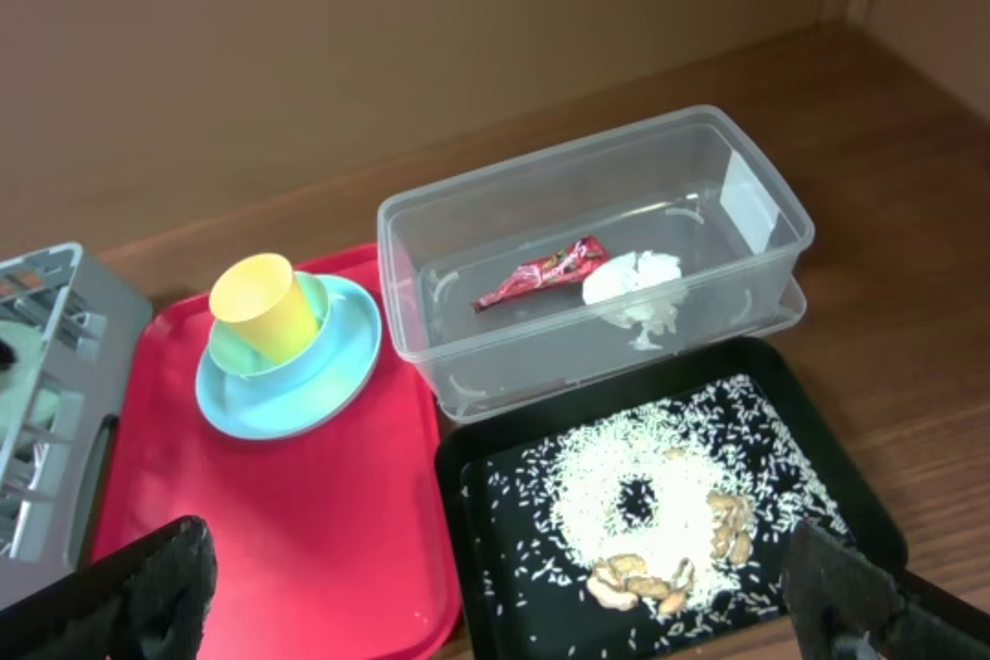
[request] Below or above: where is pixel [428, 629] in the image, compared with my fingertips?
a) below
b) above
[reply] a)
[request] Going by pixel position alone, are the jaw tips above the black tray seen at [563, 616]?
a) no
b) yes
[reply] b)
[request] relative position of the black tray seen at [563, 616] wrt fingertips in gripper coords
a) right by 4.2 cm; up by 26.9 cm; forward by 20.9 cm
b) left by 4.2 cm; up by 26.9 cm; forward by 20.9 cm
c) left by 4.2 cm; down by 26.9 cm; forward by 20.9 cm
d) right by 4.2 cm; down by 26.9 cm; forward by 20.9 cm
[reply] d)
